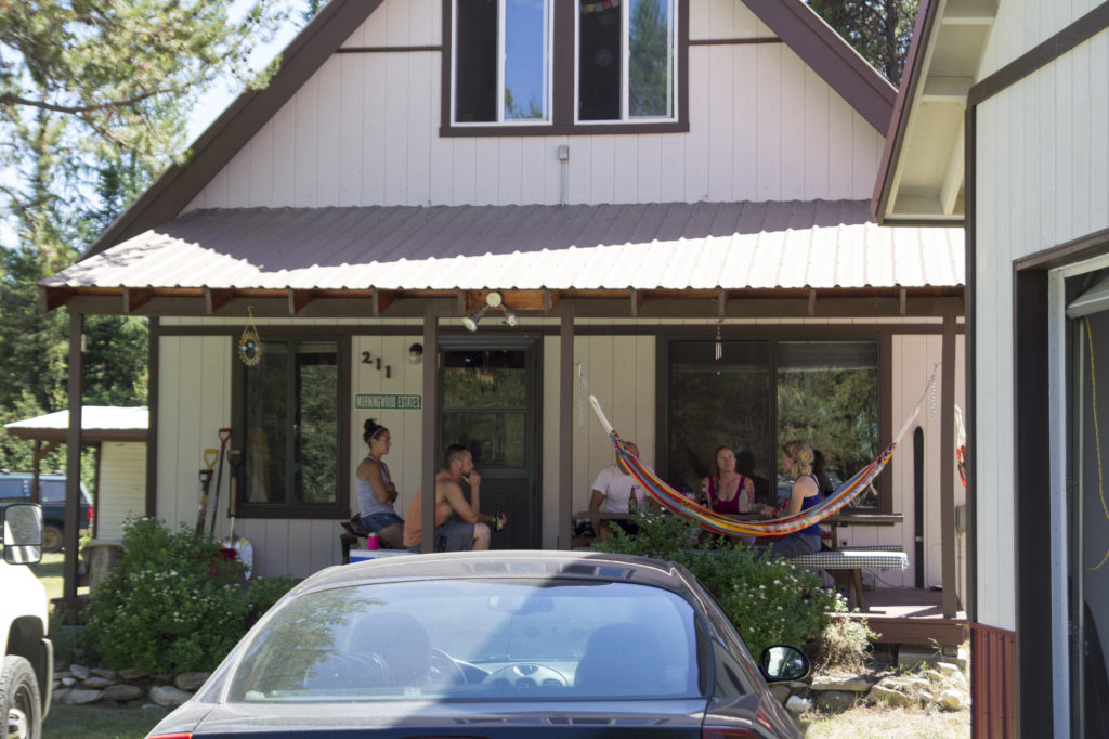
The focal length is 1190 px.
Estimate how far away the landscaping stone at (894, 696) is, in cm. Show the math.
Edge pixels: (870, 688), (914, 703)
Actual size ≈ 32.1 cm
Apparent size = √((914 - 870)² + (703 - 688)²) = 46 px
Depth = focal length × actual size / apparent size = 1190 × 32.1 / 46 = 830.4 cm
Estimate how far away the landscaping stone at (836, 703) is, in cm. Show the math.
Edge pixels: (813, 700), (860, 698)
Actual size ≈ 32.4 cm
Apparent size = √((860 - 813)² + (700 - 698)²) = 47 px
Depth = focal length × actual size / apparent size = 1190 × 32.4 / 47 = 820.3 cm
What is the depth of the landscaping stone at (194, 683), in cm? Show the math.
Edge pixels: (173, 679), (205, 681)
Actual size ≈ 22.8 cm
Apparent size = √((205 - 173)² + (681 - 679)²) = 32 px
Depth = focal length × actual size / apparent size = 1190 × 22.8 / 32 = 847.9 cm
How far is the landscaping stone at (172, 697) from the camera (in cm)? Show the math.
Edge pixels: (148, 695), (191, 695)
Actual size ≈ 30.1 cm
Apparent size = 191 - 148 = 43 px
Depth = focal length × actual size / apparent size = 1190 × 30.1 / 43 = 833.0 cm
